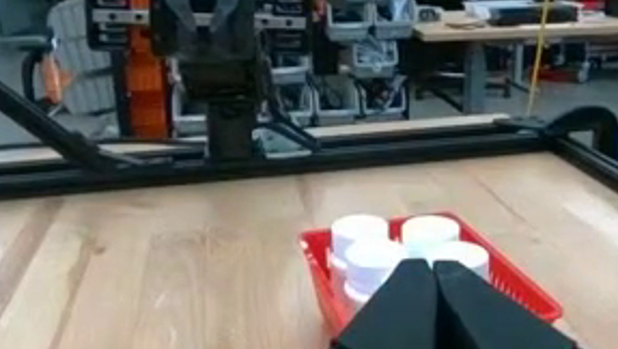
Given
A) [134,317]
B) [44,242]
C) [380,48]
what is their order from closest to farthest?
1. [134,317]
2. [44,242]
3. [380,48]

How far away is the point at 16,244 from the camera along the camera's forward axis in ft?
2.07

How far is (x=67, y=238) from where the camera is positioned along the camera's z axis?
2.078 ft

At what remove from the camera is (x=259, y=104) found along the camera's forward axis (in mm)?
752

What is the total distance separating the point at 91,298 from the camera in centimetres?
52.6

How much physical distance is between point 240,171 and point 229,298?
26.3 cm

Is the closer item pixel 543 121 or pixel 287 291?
pixel 287 291

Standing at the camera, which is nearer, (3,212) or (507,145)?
(3,212)

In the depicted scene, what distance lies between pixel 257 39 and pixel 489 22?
1910 millimetres

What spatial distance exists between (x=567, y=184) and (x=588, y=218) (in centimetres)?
8.9

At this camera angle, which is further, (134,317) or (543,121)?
(543,121)

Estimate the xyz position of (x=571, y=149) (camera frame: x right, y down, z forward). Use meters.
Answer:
(0.292, -0.027, 0.750)

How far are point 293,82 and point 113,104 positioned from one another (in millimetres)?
784

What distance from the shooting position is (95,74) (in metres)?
2.65

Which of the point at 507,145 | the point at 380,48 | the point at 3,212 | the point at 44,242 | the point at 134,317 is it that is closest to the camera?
the point at 134,317

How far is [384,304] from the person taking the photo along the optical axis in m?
0.09

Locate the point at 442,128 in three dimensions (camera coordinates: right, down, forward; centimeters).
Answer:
(16.8, -5.8, 85.7)

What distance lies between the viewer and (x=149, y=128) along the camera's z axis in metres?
2.62

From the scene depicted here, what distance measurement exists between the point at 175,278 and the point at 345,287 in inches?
8.09

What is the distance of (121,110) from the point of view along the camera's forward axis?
8.532 feet

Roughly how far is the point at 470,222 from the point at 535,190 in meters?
0.11

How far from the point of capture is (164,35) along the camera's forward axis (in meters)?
0.54

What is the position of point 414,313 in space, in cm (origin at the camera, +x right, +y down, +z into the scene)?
(1.3, 1.7, 8.3)
